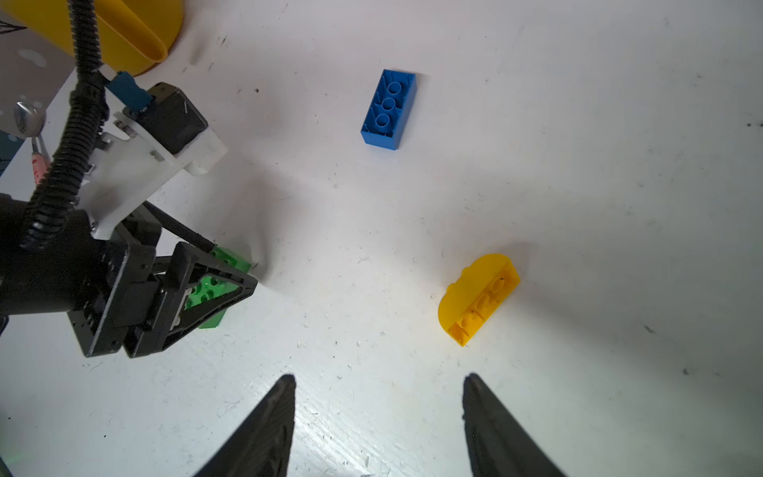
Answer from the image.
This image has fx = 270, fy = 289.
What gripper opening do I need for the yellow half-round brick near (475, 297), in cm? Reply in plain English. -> The real-world width of the yellow half-round brick near (475, 297) is close to 3.7 centimeters.
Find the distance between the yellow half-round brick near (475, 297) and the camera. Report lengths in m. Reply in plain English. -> The z-distance from the camera to the yellow half-round brick near (475, 297) is 0.183 meters.
